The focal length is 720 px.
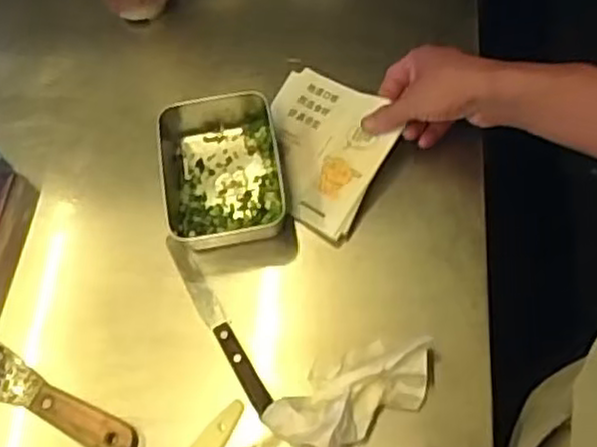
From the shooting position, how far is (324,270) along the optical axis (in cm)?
69.1

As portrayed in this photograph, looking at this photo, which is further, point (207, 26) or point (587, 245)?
point (207, 26)

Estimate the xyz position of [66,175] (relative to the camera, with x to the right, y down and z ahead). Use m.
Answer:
(-0.230, -0.048, 0.714)

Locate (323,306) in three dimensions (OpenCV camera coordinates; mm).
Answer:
(23, 76, 683)

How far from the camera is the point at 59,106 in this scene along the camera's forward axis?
2.490ft

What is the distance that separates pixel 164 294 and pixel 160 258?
1.42 inches

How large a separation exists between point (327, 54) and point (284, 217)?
0.681ft

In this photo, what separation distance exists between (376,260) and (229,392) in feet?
0.61

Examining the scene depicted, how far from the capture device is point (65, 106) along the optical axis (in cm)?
75.6

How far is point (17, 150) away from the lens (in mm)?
709

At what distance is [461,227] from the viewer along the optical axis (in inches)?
25.93

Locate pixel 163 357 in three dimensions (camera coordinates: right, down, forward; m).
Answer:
(-0.126, 0.125, 0.692)

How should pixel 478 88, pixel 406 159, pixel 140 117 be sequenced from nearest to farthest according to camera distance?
1. pixel 478 88
2. pixel 406 159
3. pixel 140 117

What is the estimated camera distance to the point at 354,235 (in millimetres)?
686

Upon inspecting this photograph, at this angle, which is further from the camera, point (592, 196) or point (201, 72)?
point (201, 72)

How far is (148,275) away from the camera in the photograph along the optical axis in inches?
28.05

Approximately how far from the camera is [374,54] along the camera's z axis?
0.79 m

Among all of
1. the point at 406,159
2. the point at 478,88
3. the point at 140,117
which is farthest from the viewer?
the point at 140,117

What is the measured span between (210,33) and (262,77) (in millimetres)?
110

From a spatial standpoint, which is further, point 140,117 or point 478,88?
point 140,117

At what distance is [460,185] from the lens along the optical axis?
65.3 cm

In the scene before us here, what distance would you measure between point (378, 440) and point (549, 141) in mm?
290

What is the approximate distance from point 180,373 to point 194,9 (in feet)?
1.43
